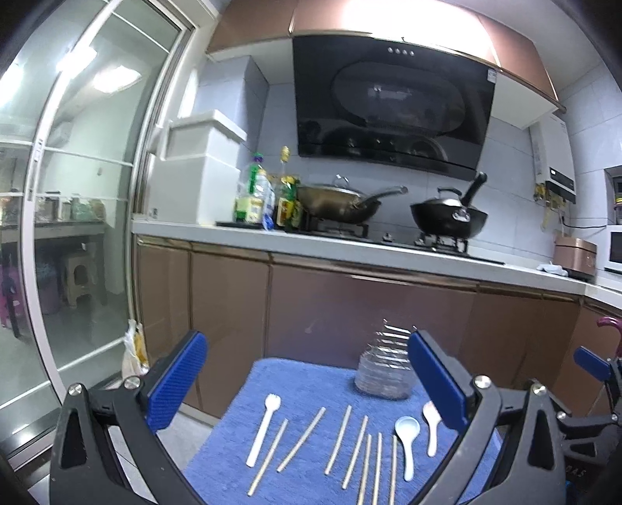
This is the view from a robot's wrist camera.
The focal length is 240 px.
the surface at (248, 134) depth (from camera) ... 39.3 inches
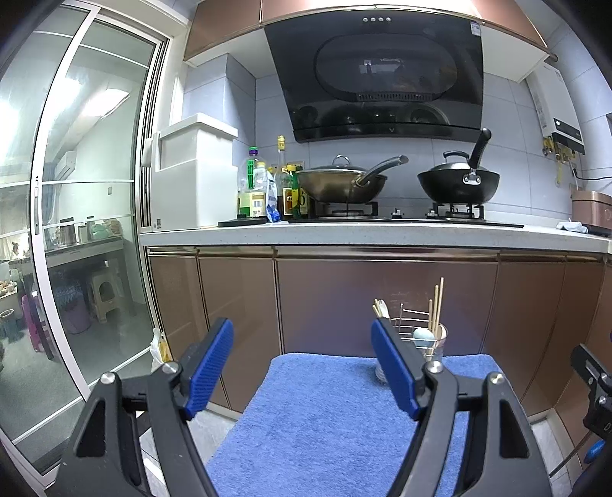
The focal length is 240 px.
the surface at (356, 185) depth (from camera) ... 26.4 inches
